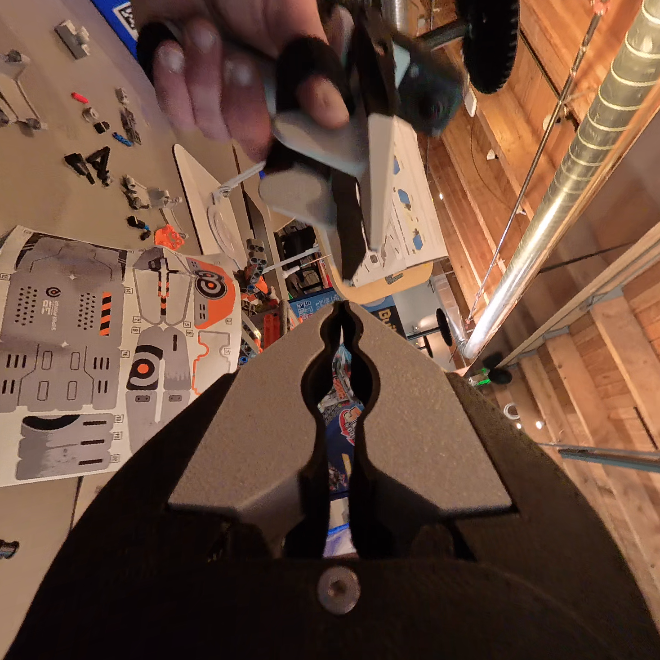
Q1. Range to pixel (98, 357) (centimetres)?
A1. 21.3 centimetres

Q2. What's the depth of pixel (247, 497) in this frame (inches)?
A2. 2.5 inches

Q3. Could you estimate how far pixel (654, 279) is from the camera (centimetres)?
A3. 278.5 centimetres

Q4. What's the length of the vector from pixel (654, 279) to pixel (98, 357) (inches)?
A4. 148.1 inches

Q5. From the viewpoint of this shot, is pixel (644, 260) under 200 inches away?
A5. Yep

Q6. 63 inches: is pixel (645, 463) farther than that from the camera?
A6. Yep

